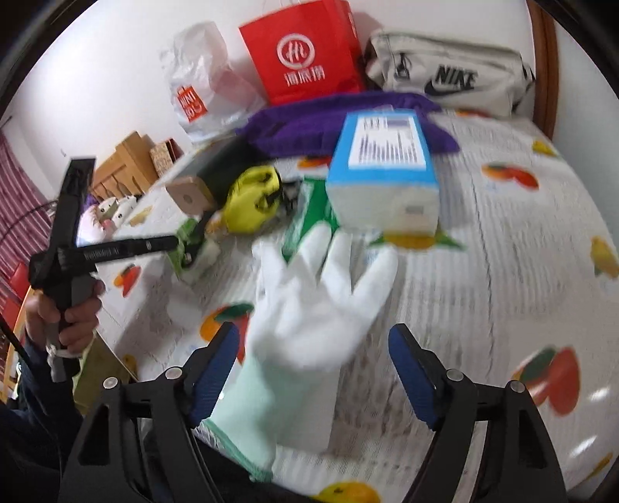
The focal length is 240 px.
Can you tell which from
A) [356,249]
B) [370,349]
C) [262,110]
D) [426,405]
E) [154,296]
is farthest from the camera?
[262,110]

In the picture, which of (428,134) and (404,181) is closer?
(404,181)

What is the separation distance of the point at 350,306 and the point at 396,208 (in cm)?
8.5

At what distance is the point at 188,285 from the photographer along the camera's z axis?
0.233 meters

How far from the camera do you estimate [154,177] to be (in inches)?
34.00

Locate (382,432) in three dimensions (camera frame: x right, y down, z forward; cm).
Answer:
(4.1, 10.3, 11.3)

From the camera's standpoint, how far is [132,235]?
358mm

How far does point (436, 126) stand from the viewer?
0.255 metres

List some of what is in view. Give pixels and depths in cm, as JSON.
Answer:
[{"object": "blue box", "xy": [383, 170], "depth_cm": 16.9}, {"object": "green packet", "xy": [310, 217], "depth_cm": 23.8}, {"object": "white glove", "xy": [310, 310], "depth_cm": 15.6}]

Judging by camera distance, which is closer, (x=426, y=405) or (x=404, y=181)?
(x=426, y=405)

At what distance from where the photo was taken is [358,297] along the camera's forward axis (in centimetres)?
16.1

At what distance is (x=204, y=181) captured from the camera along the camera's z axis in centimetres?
26.4

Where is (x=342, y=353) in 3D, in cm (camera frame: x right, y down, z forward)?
(1.7, 5.5, 13.7)

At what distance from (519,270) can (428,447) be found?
0.152 m

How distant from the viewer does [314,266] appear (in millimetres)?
187

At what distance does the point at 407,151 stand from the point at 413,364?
172 millimetres

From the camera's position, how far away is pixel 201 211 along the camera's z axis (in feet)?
0.995

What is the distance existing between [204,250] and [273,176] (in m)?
0.114
